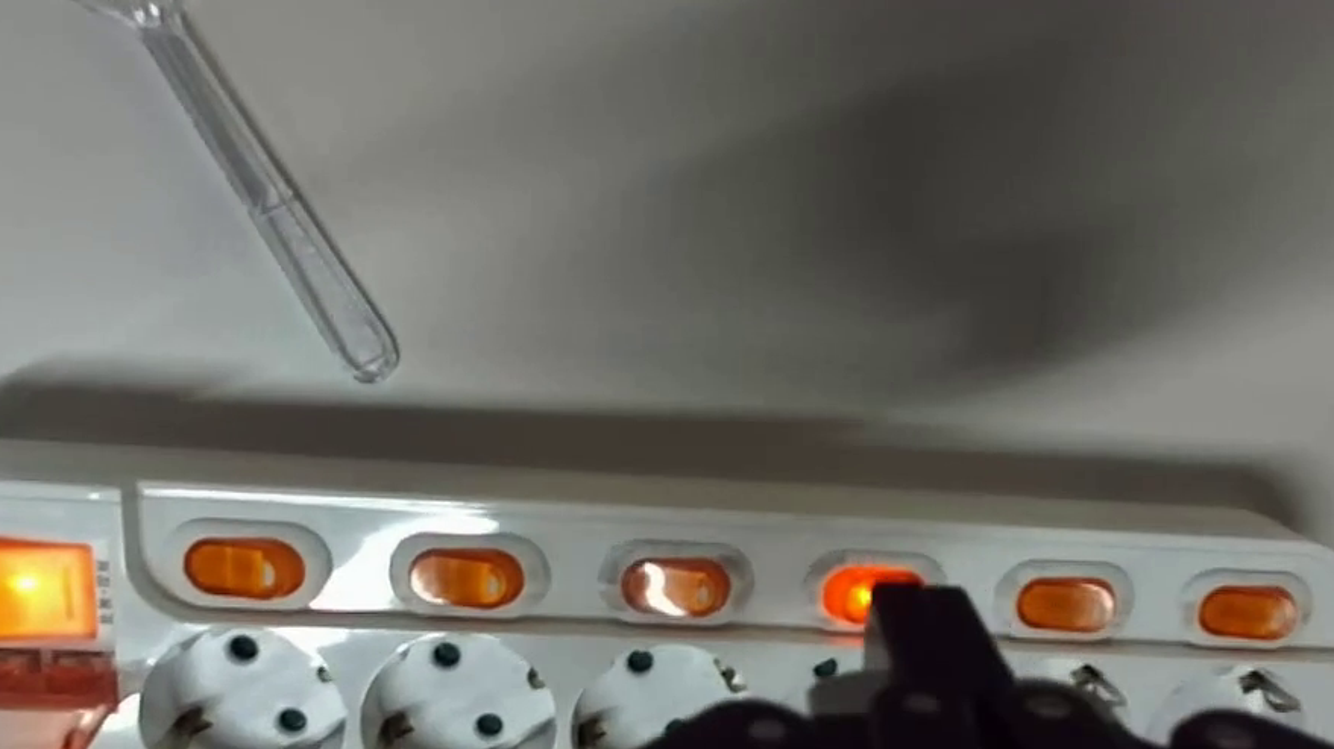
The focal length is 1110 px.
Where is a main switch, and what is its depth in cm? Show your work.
Position in the image: (31, 590)
Opposite edges: (34, 540), (34, 645)
Apparent span = 645 - 540 = 105 px
Actual span ≈ 2.1 cm
Distance from the camera = focal length · actual span / apparent span = 1110 · 2.1 / 105 = 22.2 cm
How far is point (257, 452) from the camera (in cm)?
24.4
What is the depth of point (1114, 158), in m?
0.247
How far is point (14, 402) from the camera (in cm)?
23.5
